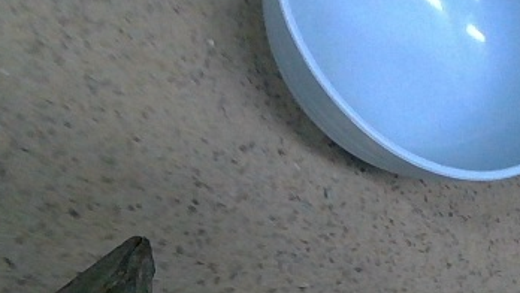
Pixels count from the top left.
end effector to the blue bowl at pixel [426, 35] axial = 187 mm
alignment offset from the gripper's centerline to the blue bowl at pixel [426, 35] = 31 mm right, 24 mm down
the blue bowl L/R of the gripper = right
